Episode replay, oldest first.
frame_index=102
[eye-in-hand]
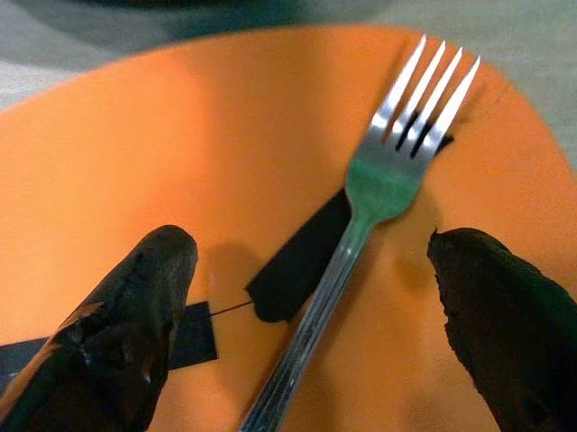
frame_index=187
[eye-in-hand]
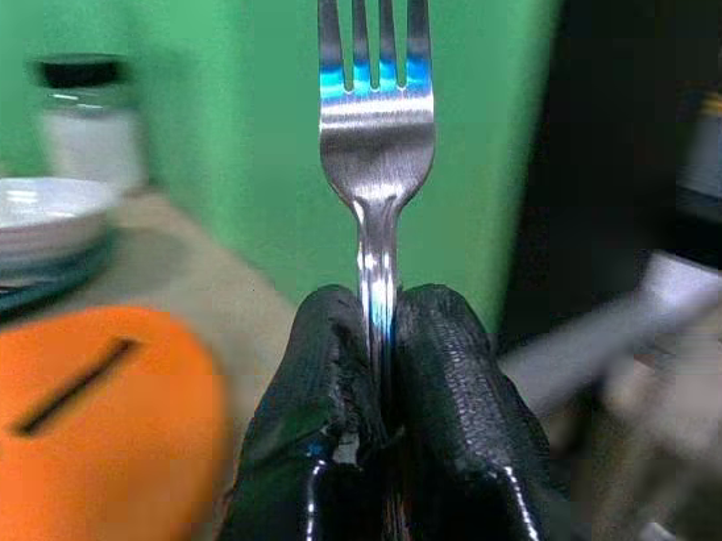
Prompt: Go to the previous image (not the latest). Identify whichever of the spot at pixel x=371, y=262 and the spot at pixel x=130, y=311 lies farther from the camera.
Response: The spot at pixel x=371, y=262 is further.

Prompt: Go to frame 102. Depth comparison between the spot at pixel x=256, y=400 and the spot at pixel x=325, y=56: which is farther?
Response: My answer is the spot at pixel x=325, y=56.

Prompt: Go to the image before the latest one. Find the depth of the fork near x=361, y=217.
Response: Maybe 0.125 metres.

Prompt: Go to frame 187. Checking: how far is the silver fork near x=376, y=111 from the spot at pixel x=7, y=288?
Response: ~0.349 metres

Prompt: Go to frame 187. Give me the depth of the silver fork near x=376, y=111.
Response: I'd estimate 0.111 metres.

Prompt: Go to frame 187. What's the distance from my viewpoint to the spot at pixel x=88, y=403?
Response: It's about 0.280 metres away.

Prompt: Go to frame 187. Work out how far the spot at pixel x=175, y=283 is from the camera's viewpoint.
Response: The camera is 0.407 metres from the spot at pixel x=175, y=283.

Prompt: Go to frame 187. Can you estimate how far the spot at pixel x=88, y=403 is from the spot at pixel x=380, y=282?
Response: They're about 0.244 metres apart.

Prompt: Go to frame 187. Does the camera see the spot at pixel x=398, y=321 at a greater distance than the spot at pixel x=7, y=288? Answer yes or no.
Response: No

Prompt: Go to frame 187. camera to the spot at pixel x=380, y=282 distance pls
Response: The depth is 0.099 metres.

